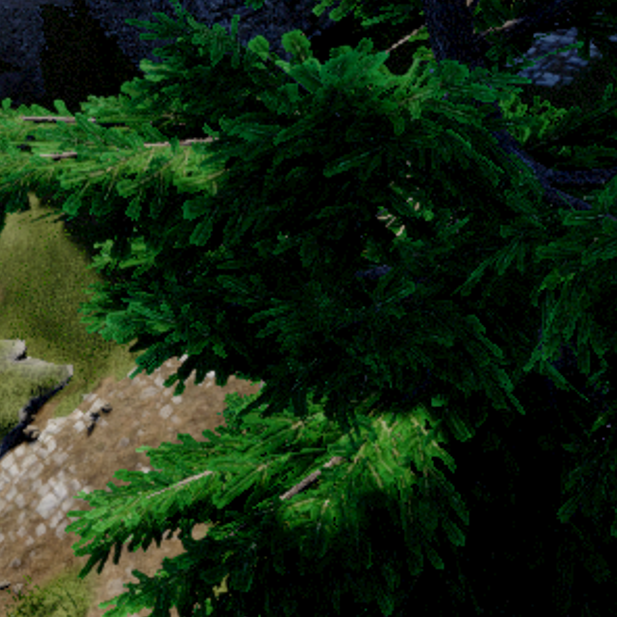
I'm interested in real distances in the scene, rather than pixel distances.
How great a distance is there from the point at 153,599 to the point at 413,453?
116cm

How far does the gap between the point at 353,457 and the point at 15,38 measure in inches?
1138

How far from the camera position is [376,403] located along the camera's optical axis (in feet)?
10.0

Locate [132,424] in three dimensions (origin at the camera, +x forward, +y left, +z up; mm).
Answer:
(13552, 3585, -2250)

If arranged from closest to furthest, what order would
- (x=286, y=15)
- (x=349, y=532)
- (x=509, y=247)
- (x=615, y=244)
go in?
(x=615, y=244) < (x=509, y=247) < (x=349, y=532) < (x=286, y=15)

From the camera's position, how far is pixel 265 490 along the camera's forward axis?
8.79ft

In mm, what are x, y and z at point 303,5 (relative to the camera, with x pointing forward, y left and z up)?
(16963, 128, 8139)

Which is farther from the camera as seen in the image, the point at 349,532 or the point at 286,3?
the point at 286,3

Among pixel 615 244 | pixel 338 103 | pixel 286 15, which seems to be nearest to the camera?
pixel 615 244

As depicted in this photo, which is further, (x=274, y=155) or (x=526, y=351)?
(x=526, y=351)

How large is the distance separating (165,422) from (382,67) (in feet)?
37.2

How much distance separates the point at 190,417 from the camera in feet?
42.8

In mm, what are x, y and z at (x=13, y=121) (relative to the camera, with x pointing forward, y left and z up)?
(2138, 1026, 647)

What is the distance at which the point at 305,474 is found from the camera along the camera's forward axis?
8.97ft

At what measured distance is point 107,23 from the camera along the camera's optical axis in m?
20.3

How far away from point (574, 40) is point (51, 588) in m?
14.5

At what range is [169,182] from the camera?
2.05m

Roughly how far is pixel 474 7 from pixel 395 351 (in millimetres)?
1980

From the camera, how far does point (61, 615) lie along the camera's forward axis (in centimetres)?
1101

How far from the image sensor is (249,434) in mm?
2850

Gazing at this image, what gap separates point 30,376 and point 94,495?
47.0ft

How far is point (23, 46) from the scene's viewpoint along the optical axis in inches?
1006
